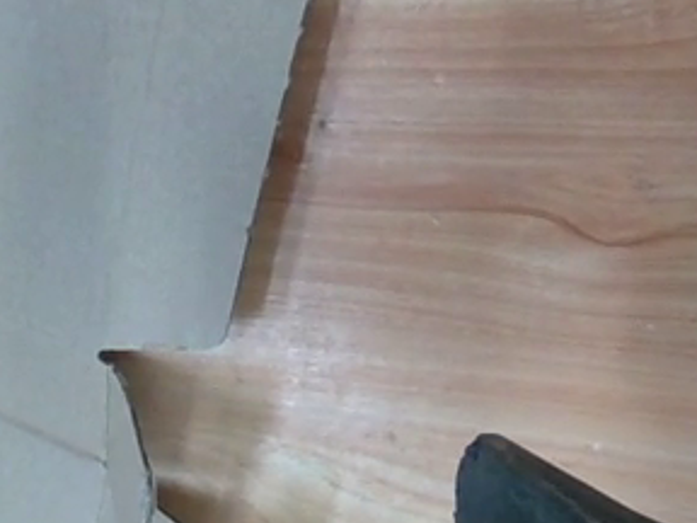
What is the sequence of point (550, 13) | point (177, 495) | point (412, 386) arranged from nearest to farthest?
point (550, 13), point (412, 386), point (177, 495)

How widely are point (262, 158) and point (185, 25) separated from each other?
0.030 m

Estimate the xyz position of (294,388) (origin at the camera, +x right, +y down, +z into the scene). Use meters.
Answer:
(-0.012, 0.026, 0.211)

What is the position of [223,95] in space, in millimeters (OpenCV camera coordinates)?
(-25, -32, 202)

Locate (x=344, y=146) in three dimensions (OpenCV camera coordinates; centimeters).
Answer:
(-0.1, -2.1, 19.7)

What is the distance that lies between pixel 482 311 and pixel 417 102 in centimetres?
4.0

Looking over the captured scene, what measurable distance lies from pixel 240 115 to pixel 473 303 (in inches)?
2.23

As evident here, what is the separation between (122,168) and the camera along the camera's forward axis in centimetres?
21.2

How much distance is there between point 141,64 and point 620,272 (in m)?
0.098

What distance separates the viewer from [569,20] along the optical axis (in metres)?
0.182

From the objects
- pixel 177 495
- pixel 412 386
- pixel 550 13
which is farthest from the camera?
pixel 177 495

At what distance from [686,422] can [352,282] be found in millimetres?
64

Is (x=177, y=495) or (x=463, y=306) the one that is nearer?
(x=463, y=306)

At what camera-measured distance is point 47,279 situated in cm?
22.3

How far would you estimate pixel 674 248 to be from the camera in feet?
0.607

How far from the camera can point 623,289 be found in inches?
7.43

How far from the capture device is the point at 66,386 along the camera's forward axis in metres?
0.228

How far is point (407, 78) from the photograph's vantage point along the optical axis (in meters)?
0.191

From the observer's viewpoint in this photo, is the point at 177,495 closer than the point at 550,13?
No

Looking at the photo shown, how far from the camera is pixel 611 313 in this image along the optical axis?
19.0 cm

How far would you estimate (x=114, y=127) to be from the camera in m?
0.210

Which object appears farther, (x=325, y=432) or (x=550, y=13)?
(x=325, y=432)

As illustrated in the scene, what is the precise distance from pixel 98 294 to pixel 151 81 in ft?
0.156
